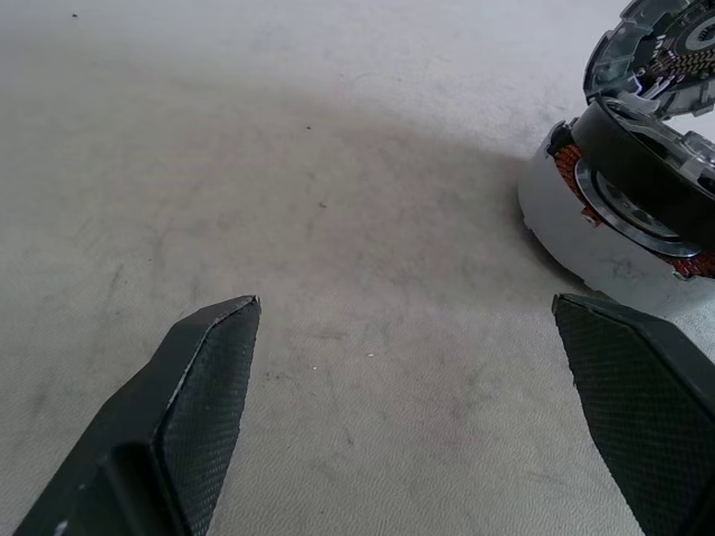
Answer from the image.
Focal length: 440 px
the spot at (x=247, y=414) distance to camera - 104 mm
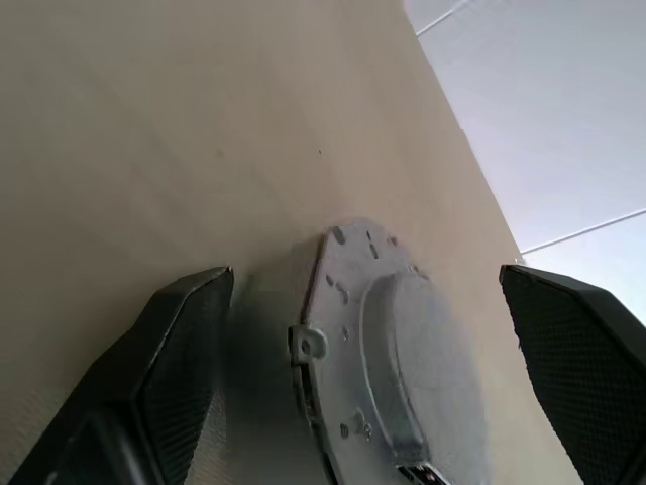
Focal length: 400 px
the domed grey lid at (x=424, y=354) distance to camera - 104 mm
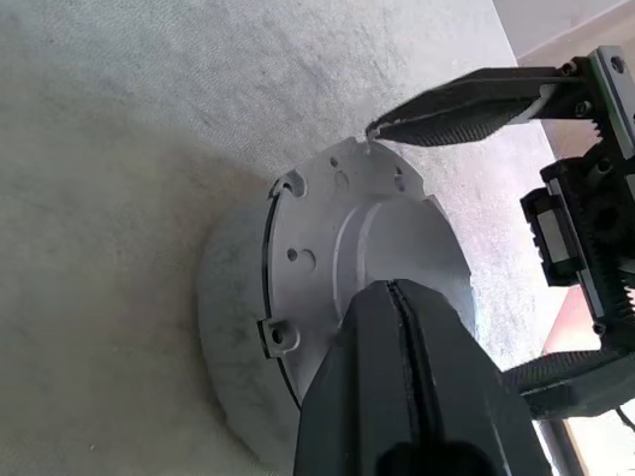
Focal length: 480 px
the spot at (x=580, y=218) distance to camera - 153 mm
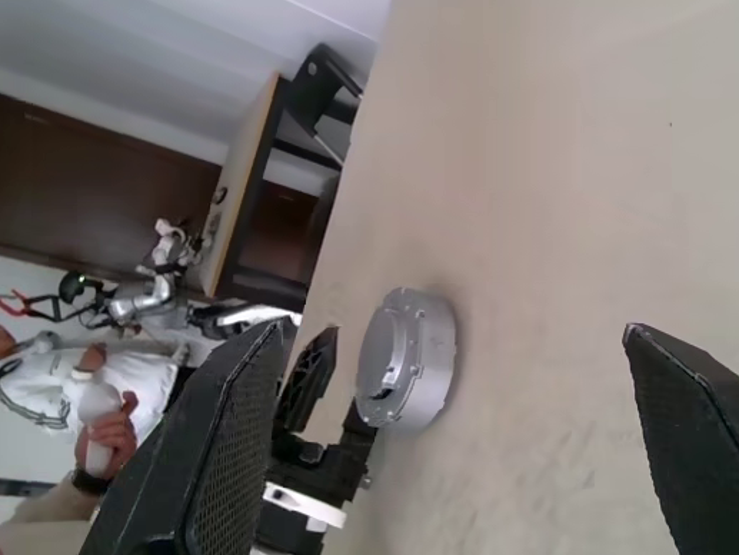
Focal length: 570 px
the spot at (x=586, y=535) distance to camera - 218 mm
